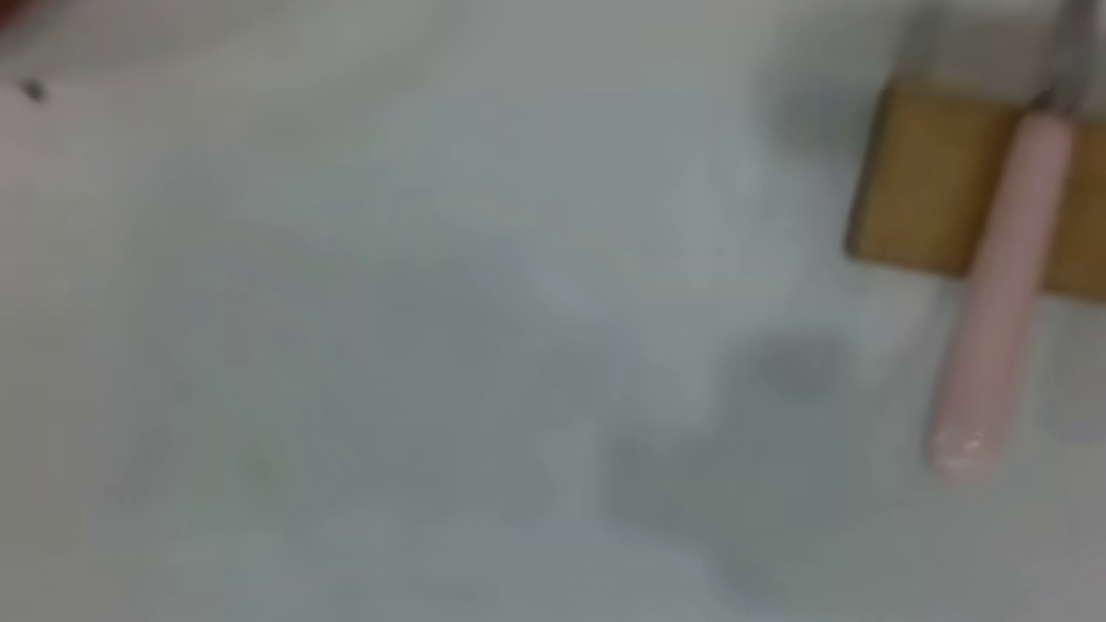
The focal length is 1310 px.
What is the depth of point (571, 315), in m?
0.28
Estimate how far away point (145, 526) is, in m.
0.31
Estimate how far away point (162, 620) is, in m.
0.31
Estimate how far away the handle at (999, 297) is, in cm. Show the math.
Physical size ≈ 6.6 cm
Endpoints: (960, 476), (1040, 113)
Size in the image = √((1040 − 960)² + (476 − 113)²) = 372 px
Distance = focal length × physical size / size in the image = 1310 × 6.6 / 372 = 23.2 cm
